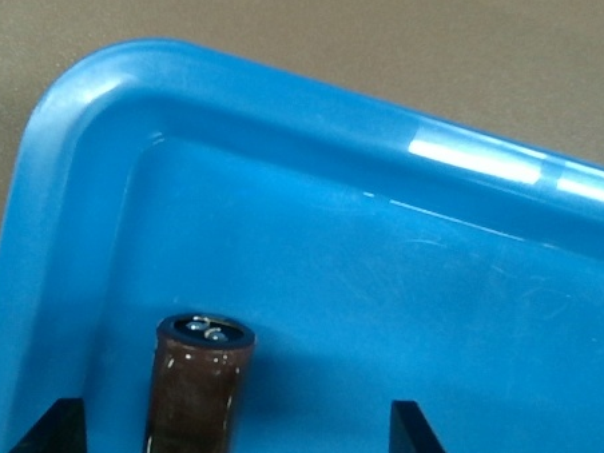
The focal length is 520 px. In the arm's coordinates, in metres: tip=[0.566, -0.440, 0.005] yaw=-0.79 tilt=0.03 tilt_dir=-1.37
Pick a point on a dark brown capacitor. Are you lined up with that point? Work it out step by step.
Dark brown capacitor: pixel (194, 428)
Going straight down, the gripper lands at: (237, 428)
Offset right in the image ≈ -0.011 m
Offset up in the image ≈ 0.010 m
Image right, in the arm's axes = (cos(yaw), sin(yaw)) = (cos(-0.79), sin(-0.79)) = (0.704, -0.710)
Image up, in the arm's axes = (-sin(yaw), cos(yaw)) = (0.710, 0.704)
Move = offset right × image right + offset up × image up = -0.011 × (0.704, -0.710) + 0.010 × (0.710, 0.704) = (-0.001, 0.015) m
Target = tip + move = (0.566, -0.440) + (-0.001, 0.015) = (0.565, -0.425) m
Distance to move = √((-0.001)² + 0.015²) = 0.015 m
Lined up (within 0.02 m)? 0.015 < 0.02, so yes
